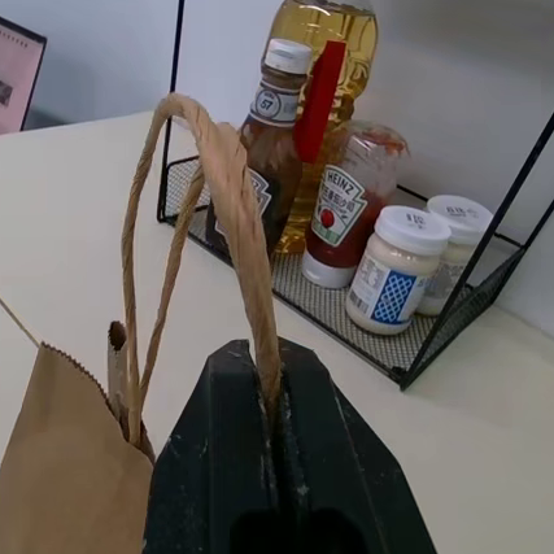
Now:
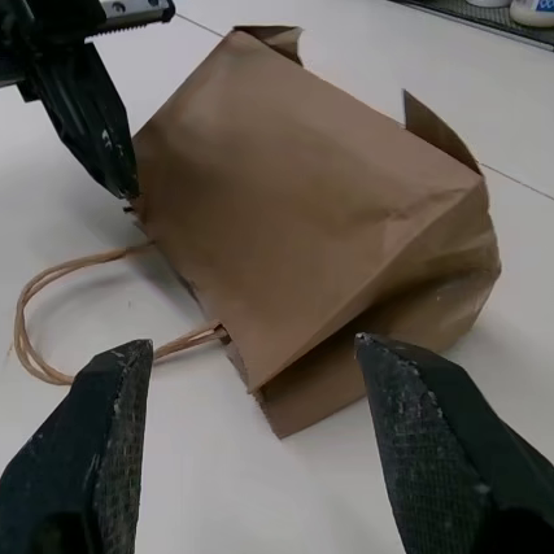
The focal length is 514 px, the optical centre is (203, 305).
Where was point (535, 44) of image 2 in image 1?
[374, 365]
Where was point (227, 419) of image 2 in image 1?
out of view
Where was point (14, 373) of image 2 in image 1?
out of view
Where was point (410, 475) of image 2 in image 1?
on the gripper
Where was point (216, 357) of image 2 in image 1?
out of view
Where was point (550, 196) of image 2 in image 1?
out of view
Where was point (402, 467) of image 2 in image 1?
on the gripper
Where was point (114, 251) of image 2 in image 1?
out of view
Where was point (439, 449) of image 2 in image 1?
on the gripper
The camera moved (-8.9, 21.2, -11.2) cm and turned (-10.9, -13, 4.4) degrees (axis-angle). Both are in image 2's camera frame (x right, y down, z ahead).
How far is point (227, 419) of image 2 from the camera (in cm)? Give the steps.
Same point in image 1: out of view, so can't triangulate
Depth ≈ 24.1 cm
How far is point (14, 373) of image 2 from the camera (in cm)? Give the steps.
Same point in image 1: out of view, so can't triangulate
Depth ≈ 27.3 cm
